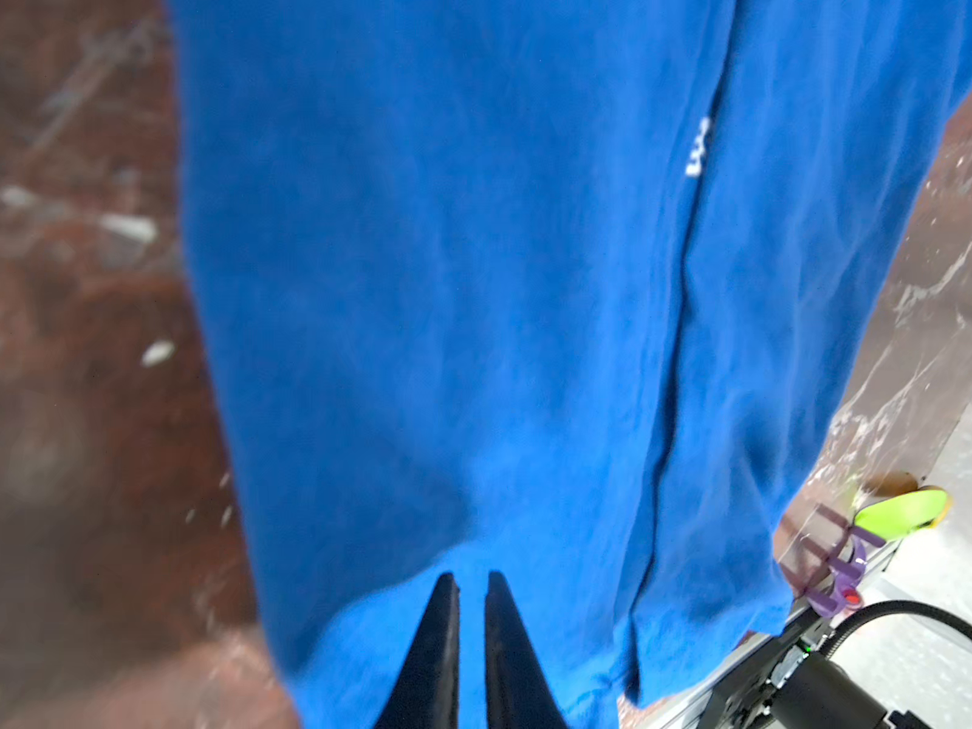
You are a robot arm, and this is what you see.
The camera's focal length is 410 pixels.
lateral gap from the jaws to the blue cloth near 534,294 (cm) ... 1.5 right
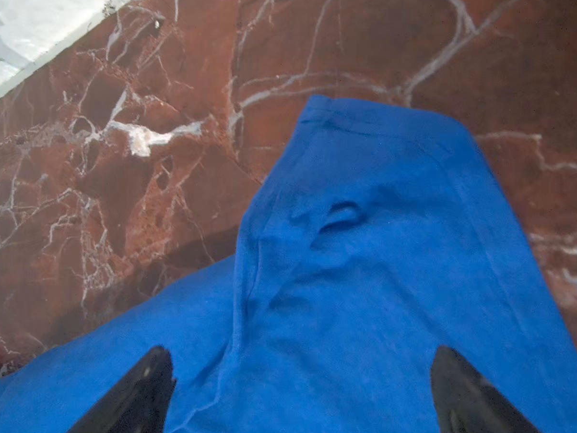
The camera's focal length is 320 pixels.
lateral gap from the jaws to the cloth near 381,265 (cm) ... 4.5 right
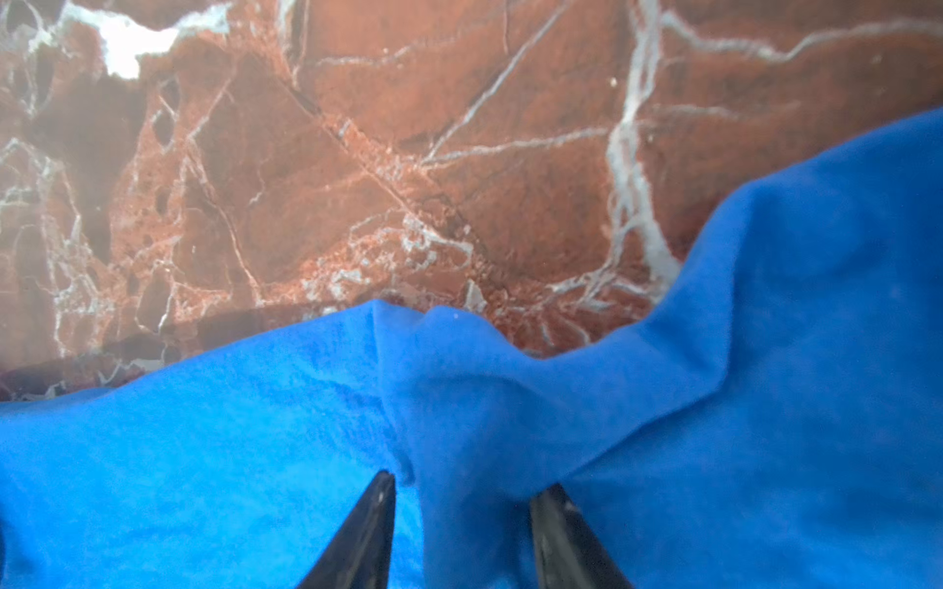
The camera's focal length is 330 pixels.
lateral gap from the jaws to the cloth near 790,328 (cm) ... 7.4 right
